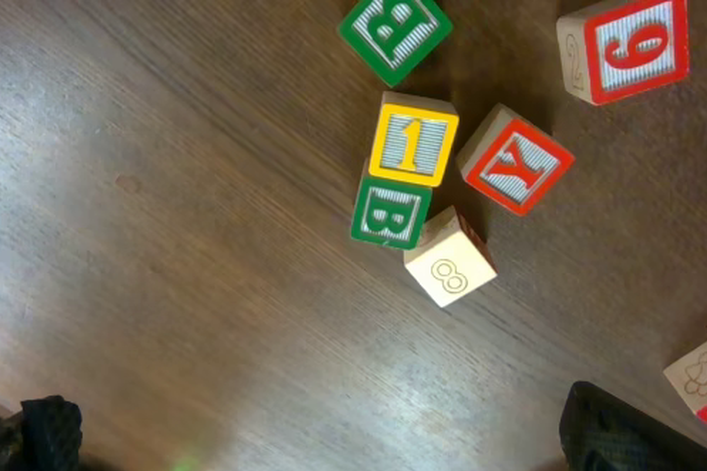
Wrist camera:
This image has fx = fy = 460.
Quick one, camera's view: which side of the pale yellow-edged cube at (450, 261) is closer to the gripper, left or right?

left

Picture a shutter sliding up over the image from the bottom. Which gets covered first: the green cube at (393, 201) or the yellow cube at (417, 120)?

the green cube

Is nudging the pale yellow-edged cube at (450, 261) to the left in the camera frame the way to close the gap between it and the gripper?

yes

